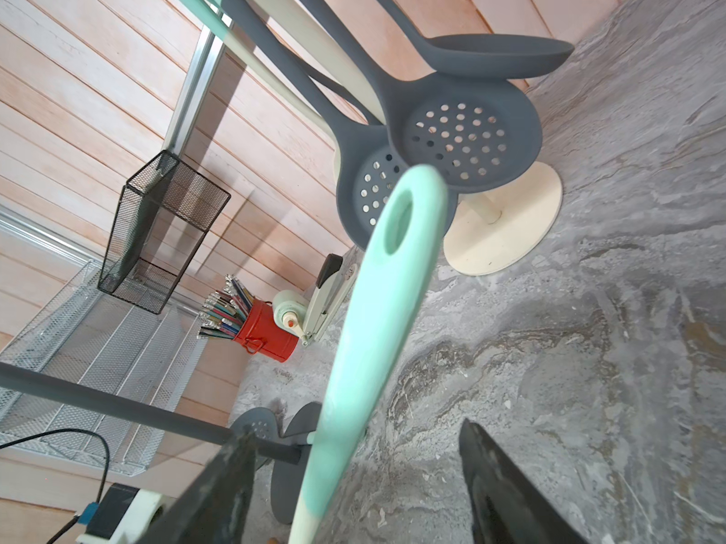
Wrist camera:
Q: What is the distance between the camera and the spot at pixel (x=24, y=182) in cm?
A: 67.9
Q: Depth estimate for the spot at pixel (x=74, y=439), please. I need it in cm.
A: 59.7
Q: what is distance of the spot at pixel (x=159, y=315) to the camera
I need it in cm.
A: 78.2
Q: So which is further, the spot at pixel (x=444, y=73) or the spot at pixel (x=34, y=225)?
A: spot at pixel (x=34, y=225)
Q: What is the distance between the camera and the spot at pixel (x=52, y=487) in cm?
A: 59.9
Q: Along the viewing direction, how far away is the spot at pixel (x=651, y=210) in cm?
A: 22.6
